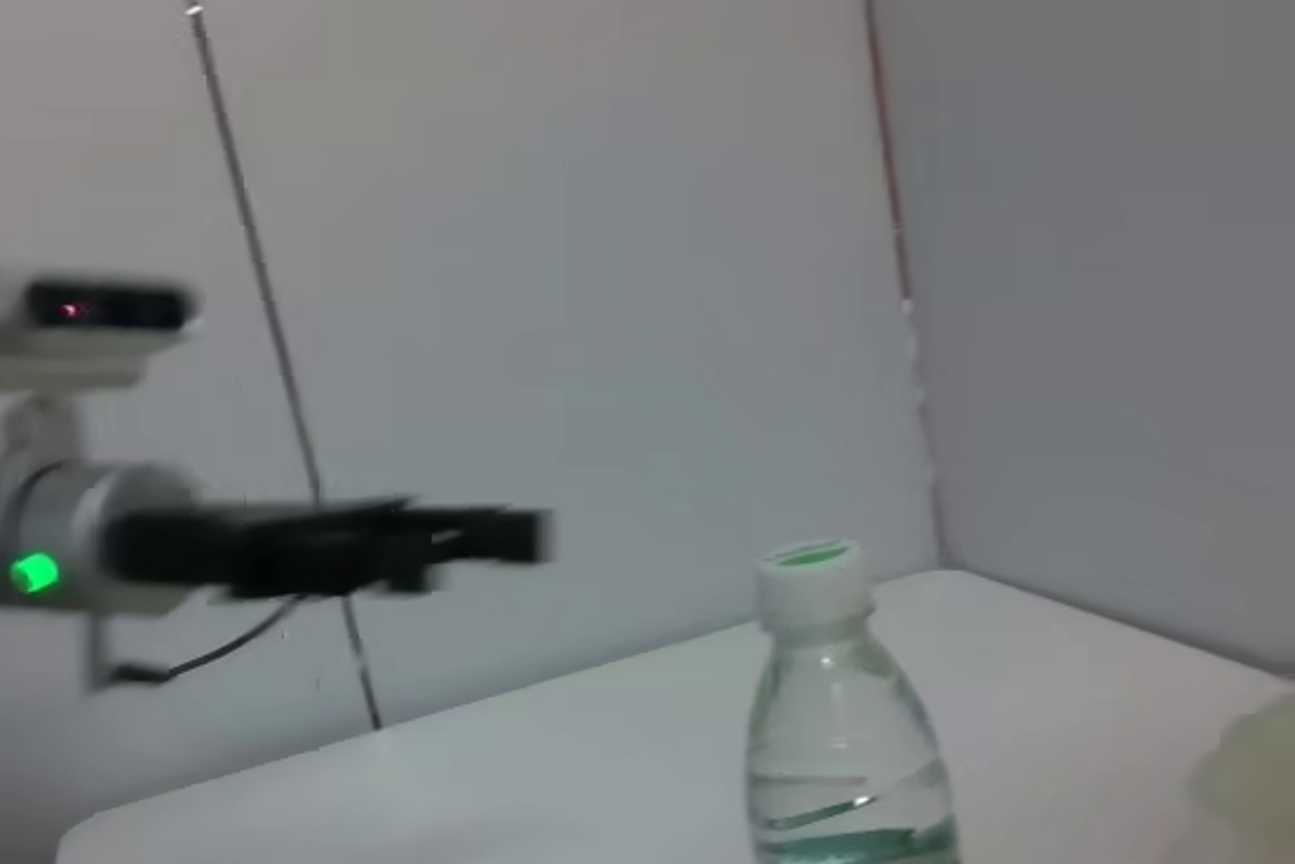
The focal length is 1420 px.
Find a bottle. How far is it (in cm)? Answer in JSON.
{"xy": [850, 787], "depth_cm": 40.1}
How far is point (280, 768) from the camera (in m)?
0.858
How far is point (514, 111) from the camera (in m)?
0.832
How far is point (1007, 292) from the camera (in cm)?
82.9
